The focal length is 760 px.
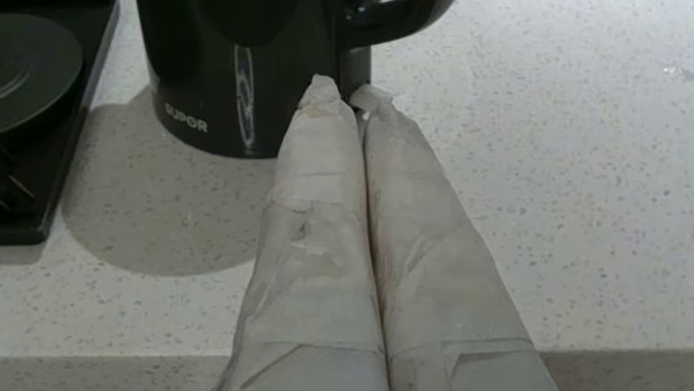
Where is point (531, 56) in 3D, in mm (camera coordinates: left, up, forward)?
(-120, 90, 502)

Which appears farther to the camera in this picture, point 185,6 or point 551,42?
point 551,42

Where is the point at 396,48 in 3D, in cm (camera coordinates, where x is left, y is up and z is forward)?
(-3.2, 9.8, 50.9)

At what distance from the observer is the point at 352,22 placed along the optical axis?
15.22 inches

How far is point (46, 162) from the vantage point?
413mm

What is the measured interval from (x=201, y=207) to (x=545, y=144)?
199 mm

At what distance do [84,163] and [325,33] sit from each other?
157 millimetres

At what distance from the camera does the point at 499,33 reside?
520 millimetres

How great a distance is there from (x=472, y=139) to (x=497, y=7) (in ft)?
0.484

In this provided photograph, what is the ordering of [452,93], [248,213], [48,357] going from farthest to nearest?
1. [452,93]
2. [248,213]
3. [48,357]

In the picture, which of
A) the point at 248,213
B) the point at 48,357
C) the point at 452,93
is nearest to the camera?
the point at 48,357

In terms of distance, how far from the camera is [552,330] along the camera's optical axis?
354 mm

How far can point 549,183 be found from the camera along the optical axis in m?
0.419

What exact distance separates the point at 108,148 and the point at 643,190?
0.299 metres

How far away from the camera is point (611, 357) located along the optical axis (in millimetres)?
350

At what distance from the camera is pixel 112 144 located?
0.432m

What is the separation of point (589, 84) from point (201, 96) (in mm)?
243

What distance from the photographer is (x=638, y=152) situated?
1.432 ft

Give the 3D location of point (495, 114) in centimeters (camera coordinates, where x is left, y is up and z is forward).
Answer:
(-8.9, 4.8, 46.1)

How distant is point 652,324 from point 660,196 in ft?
0.284

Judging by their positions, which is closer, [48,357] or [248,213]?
[48,357]

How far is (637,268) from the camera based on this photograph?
0.380 m
